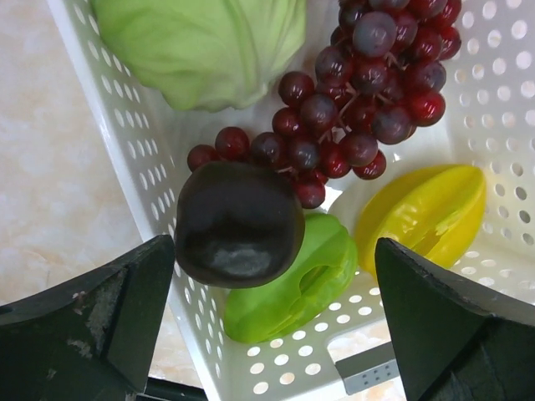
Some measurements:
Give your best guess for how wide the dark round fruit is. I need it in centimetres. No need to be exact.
6 cm.
